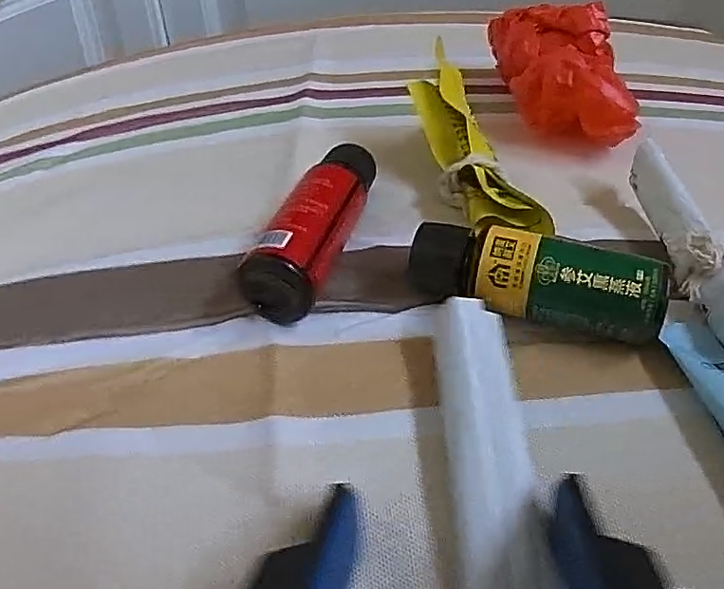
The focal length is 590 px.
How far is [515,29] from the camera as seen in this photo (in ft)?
0.772

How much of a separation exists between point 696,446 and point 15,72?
2.515ft

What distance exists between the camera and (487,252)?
0.487ft

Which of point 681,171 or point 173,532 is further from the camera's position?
point 681,171

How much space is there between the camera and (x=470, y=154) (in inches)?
7.43

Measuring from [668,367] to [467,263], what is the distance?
6.2 centimetres

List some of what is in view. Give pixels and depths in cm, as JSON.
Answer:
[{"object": "green bottle", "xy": [542, 283], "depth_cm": 14.3}, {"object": "yellow wrapper", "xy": [471, 160], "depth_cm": 18.6}, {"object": "red bottle", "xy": [309, 236], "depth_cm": 16.0}, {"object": "white knotted wrapper", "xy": [717, 288], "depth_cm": 14.3}, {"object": "white tube", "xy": [485, 421], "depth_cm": 12.7}, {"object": "red crumpled bag", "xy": [561, 74], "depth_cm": 20.5}]

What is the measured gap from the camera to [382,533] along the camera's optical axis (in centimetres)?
11.9

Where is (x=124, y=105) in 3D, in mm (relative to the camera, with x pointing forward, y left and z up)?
(296, 135, 106)

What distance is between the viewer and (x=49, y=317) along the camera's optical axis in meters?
0.180

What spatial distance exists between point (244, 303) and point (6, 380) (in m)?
0.085

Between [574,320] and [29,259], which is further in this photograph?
[29,259]

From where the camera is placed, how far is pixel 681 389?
0.135 metres

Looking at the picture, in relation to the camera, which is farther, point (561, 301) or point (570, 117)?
point (570, 117)

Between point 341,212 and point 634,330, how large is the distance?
91 mm

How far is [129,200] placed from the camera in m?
0.223

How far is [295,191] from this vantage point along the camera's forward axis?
0.585 feet

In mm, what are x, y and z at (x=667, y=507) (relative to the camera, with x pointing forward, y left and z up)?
(113, -69, -48)
